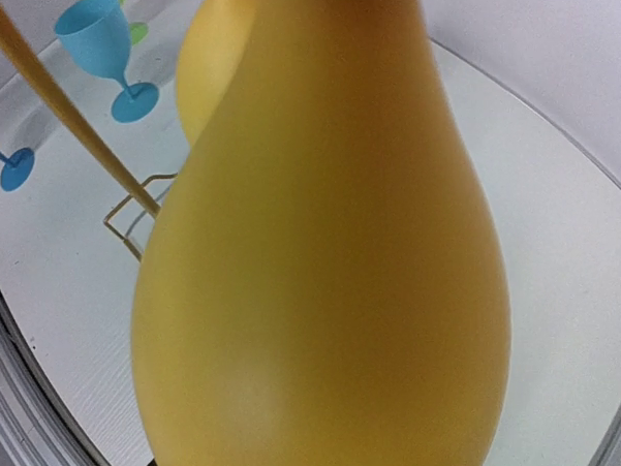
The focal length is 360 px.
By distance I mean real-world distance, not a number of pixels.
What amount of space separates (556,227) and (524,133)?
140 mm

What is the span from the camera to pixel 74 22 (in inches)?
11.95

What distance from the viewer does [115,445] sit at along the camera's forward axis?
0.288m

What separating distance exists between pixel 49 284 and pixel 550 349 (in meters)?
0.588

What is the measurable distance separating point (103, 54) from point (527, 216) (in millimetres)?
526

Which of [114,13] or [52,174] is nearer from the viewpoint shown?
[114,13]

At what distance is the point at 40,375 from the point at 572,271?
65.3 centimetres

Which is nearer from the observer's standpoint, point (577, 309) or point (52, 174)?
point (577, 309)

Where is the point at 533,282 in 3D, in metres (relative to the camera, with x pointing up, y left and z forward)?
(-0.056, -0.254, 0.347)

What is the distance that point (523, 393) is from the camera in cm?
30.6

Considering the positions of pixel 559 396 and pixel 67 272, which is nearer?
pixel 559 396

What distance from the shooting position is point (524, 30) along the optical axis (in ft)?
1.240

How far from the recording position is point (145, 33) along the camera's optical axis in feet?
1.625

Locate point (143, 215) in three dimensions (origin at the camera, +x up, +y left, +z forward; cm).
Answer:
(2.0, 19.2, 37.7)

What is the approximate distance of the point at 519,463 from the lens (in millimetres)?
278

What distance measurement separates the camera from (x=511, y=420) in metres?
0.296

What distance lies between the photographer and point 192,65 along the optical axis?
0.123m
